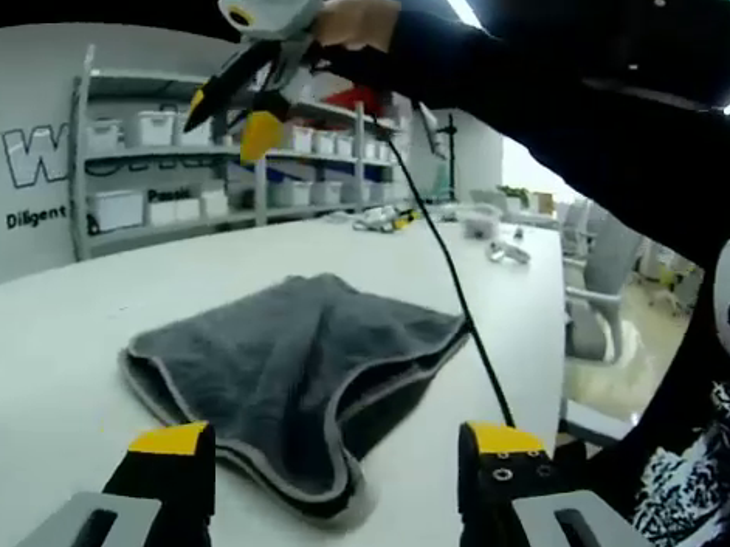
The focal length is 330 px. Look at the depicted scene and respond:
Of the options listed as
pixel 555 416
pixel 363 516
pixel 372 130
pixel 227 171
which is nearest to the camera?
pixel 363 516

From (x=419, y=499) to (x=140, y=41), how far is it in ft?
11.150

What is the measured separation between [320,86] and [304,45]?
444.3cm

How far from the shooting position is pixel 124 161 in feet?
6.762

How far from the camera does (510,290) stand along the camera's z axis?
23.61 inches

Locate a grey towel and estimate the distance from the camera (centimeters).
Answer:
[296, 354], 28.5 centimeters

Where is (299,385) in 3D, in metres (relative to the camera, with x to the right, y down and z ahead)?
(-0.051, 0.089, 0.248)

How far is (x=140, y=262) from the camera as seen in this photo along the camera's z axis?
0.750 meters

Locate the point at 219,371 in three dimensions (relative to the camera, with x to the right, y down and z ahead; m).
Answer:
(-0.135, 0.091, 0.276)

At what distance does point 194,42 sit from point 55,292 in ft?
10.095

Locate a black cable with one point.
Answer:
(457, 285)

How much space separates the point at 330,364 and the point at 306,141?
3121mm

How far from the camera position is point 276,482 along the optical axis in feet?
0.474

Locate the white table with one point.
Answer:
[2, 375]

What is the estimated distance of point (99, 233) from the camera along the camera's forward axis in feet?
5.743

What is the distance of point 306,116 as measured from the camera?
11.641 feet

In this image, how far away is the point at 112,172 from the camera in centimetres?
198.3

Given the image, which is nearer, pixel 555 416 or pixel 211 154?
pixel 555 416

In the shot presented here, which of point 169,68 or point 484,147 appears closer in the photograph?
point 169,68

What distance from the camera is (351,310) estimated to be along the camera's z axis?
432 millimetres
